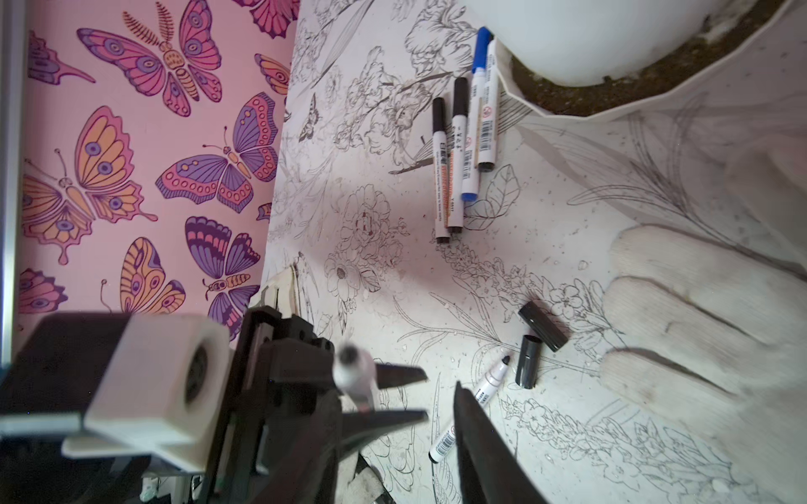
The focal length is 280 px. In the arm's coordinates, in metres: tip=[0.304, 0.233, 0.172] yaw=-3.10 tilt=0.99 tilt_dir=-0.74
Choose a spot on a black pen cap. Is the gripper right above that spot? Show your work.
Black pen cap: pixel (531, 313)
Going straight down, the gripper lands at: (554, 348)
Gap right in the picture ≈ -0.012 m
Gap up in the picture ≈ 0.021 m
Picture right, in the arm's axes = (cos(yaw), sin(yaw)) = (cos(-3.10), sin(-3.10)) = (-0.999, -0.042)
Picture up, in the arm's axes = (-sin(yaw), cos(yaw)) = (0.042, -0.999)
Move = gap right · picture right + gap up · picture up = -0.012 · (-0.999, -0.042) + 0.021 · (0.042, -0.999) = (0.013, -0.020) m
Target = tip + move = (0.304, 0.233) + (0.013, -0.020) = (0.317, 0.213) m
Length of the move = √(0.013² + (-0.020)²) = 0.024 m
Lined up (within 0.02 m)? 0.024 ≥ 0.02, so no
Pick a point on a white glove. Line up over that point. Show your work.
White glove: pixel (699, 305)
Going straight down, the gripper lands at: (554, 348)
Gap right in the picture ≈ 0.073 m
Gap up in the picture ≈ 0.028 m
Picture right, in the arm's axes = (cos(yaw), sin(yaw)) = (cos(-3.10), sin(-3.10)) = (-0.999, -0.042)
Picture up, in the arm's axes = (-sin(yaw), cos(yaw)) = (0.042, -0.999)
Move = gap right · picture right + gap up · picture up = 0.073 · (-0.999, -0.042) + 0.028 · (0.042, -0.999) = (-0.072, -0.031) m
Target = tip + move = (0.304, 0.233) + (-0.072, -0.031) = (0.232, 0.202) m
Length of the move = √((-0.072)² + (-0.031)²) = 0.078 m
Lined up before moving (within 0.02 m)? 0.078 ≥ 0.02, so no
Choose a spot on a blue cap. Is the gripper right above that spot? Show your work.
Blue cap: pixel (480, 61)
Going straight down, the gripper lands at: (554, 348)
Gap right in the picture ≈ -0.036 m
Gap up in the picture ≈ 0.225 m
Picture right, in the arm's axes = (cos(yaw), sin(yaw)) = (cos(-3.10), sin(-3.10)) = (-0.999, -0.042)
Picture up, in the arm's axes = (-sin(yaw), cos(yaw)) = (0.042, -0.999)
Move = gap right · picture right + gap up · picture up = -0.036 · (-0.999, -0.042) + 0.225 · (0.042, -0.999) = (0.045, -0.223) m
Target = tip + move = (0.304, 0.233) + (0.045, -0.223) = (0.349, 0.010) m
Length of the move = √(0.045² + (-0.223)²) = 0.227 m
Lined up (within 0.02 m)? 0.227 ≥ 0.02, so no
